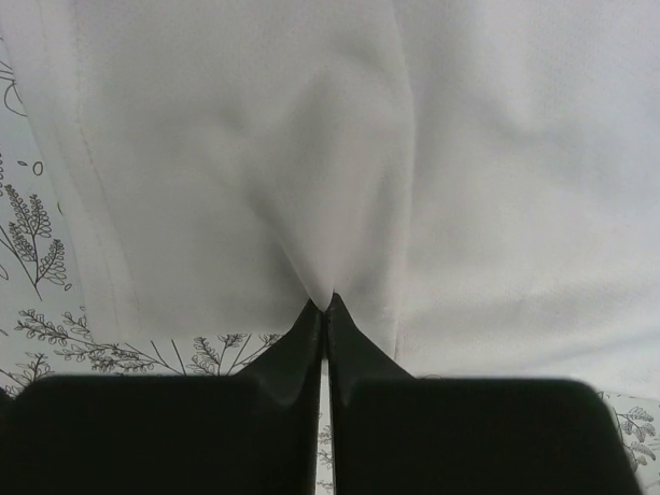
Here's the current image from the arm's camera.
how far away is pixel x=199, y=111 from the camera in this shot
11.0 centimeters
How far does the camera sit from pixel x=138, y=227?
13.1 centimeters
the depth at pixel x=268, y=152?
11.8 centimeters
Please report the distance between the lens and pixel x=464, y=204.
13.0 centimeters
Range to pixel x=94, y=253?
13.5 centimeters
